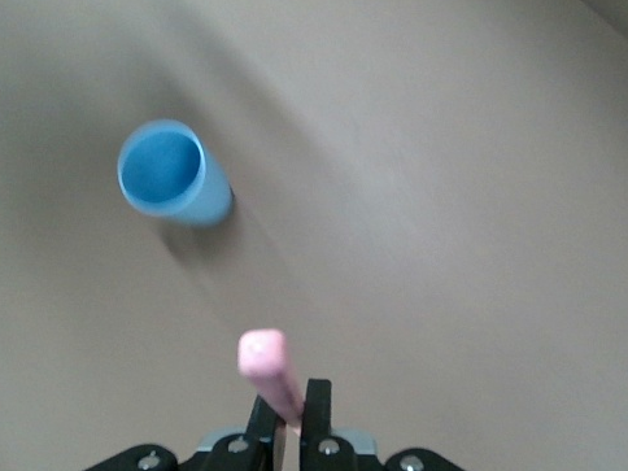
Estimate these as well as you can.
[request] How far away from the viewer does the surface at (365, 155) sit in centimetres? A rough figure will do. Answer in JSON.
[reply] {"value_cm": 50}
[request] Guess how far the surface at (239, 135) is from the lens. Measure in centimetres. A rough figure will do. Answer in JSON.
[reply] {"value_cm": 53}
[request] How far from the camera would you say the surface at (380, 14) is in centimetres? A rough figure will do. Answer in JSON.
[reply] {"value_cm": 52}
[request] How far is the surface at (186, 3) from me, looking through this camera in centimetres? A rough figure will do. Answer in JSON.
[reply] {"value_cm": 57}
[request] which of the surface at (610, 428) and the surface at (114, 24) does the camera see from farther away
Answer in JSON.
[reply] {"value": "surface at (114, 24)"}
